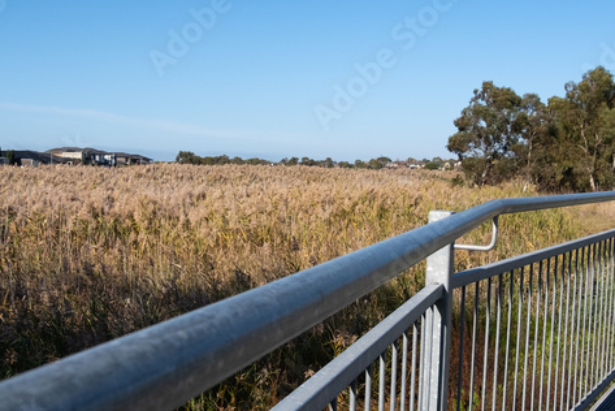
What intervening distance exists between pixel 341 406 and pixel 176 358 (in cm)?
359

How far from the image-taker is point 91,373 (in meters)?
0.67

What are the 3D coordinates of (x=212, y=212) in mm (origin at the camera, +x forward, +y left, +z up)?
(10633, 1294, -106)

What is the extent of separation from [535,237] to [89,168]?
16283 mm

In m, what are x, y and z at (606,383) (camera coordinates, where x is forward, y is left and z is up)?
(5.36, -2.07, -1.23)

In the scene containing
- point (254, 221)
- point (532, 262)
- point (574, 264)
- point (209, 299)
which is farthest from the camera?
point (254, 221)

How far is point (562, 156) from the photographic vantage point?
4299cm

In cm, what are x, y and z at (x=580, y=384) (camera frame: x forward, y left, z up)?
(477, -169, -111)

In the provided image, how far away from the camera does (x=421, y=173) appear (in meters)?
26.1

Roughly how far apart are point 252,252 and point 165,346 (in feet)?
23.2

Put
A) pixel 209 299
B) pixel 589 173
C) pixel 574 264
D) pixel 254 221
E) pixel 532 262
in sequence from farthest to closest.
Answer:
pixel 589 173
pixel 254 221
pixel 209 299
pixel 574 264
pixel 532 262

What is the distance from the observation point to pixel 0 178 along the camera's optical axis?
15418 millimetres

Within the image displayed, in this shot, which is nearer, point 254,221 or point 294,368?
point 294,368

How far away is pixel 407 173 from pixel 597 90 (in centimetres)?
2411

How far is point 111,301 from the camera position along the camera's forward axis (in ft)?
18.6

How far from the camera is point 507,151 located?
43015 millimetres

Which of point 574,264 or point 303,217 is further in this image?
point 303,217

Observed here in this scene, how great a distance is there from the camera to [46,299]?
217 inches

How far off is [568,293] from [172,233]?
565 cm

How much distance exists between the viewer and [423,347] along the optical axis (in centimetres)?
264

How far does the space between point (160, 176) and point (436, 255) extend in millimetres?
18563

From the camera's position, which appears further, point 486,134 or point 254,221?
point 486,134

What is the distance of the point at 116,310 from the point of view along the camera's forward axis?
17.8 ft
